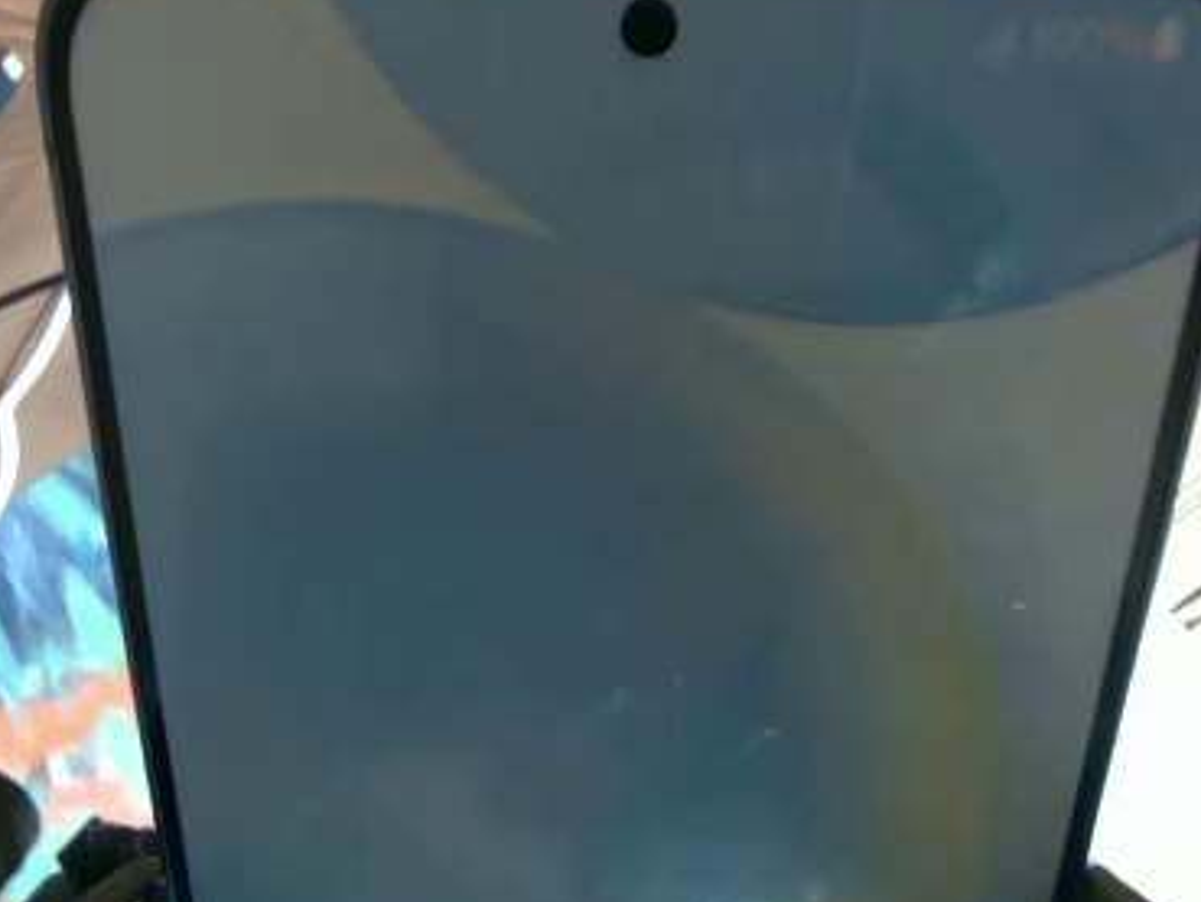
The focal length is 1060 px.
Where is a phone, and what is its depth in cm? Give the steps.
Location: (642, 284)
Endpoints: (115, 543), (1157, 543)
Span in the image = 1157 - 115 = 1042 px
Real span ≈ 7.9 cm
Distance from the camera = focal length × real span / span in the image = 1060 × 7.9 / 1042 = 8.0 cm
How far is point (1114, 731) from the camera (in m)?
0.09
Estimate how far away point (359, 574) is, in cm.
8.3
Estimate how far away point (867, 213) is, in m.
0.07
